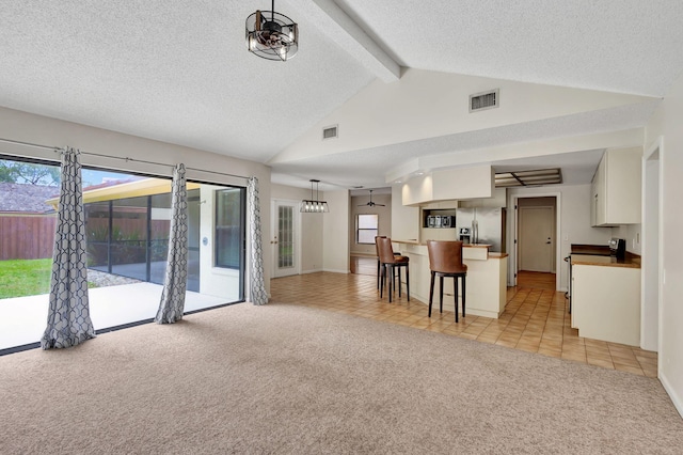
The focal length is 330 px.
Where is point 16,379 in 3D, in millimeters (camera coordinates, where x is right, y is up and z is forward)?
(-2741, -1283, 2781)

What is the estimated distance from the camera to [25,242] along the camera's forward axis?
349 cm

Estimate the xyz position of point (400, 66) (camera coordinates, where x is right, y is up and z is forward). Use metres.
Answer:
(0.74, 2.01, 4.14)

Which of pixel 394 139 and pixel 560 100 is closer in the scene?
pixel 560 100

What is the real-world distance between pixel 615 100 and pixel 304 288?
18.6ft

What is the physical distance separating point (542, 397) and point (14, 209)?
5197 millimetres

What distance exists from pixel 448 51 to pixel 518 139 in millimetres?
1510

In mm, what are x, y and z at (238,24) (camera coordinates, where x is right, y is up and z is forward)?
(-960, 1894, 3072)

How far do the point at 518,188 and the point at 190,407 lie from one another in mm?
7217

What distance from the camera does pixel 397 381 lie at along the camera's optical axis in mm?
2727

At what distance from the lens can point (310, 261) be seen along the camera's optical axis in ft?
31.1

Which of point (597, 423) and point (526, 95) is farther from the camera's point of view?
point (526, 95)

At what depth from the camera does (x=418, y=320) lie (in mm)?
4516

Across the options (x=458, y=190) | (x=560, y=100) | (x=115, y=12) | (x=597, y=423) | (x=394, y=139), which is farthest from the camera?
(x=458, y=190)

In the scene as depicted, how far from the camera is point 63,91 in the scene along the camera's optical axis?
3227mm

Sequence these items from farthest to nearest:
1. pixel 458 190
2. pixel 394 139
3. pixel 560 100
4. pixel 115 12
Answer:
pixel 458 190, pixel 394 139, pixel 560 100, pixel 115 12

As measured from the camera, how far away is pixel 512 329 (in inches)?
164

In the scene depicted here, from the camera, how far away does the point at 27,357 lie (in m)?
3.24

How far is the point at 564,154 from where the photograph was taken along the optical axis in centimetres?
405

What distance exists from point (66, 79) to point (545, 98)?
15.2ft

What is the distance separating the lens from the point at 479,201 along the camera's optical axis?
7.23 m

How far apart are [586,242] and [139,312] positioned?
26.0 feet

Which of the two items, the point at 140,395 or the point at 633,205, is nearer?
the point at 140,395
